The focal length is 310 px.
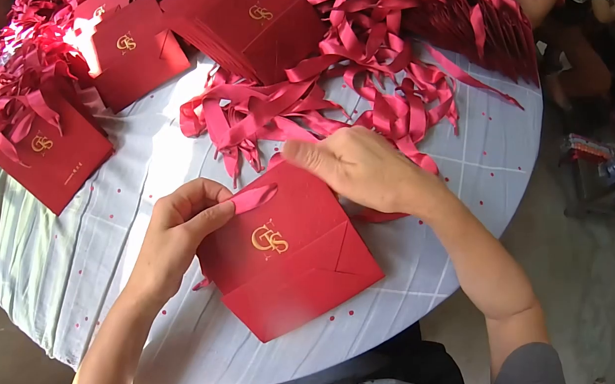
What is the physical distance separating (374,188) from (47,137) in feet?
1.346

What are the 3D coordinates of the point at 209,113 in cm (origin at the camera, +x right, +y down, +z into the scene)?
(-12.0, -9.9, 35.5)

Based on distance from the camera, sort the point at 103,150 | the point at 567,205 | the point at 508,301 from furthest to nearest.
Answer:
the point at 567,205 > the point at 103,150 > the point at 508,301

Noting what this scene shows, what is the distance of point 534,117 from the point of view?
0.380m

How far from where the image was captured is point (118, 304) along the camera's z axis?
205mm

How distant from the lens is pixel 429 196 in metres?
0.224

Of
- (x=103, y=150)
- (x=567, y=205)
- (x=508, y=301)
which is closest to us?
(x=508, y=301)

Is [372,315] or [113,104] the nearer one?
[372,315]

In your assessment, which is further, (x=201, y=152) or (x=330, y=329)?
(x=201, y=152)

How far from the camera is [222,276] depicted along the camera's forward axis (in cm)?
27.3

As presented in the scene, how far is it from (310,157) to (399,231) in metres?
0.151

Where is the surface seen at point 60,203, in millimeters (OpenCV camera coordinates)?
(-356, 9, 335)

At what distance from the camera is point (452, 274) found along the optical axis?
0.304 metres

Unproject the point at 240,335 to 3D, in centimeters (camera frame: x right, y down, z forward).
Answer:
(-6.9, 14.9, 28.6)

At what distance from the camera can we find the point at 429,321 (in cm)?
98.7

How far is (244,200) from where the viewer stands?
262mm

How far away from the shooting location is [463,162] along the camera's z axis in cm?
35.3

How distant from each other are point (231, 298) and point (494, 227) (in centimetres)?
31.3

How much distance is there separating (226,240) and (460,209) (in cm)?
21.1

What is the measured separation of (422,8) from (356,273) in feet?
1.216

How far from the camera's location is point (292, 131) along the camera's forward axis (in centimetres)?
35.8

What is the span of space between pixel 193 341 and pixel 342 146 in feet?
0.824
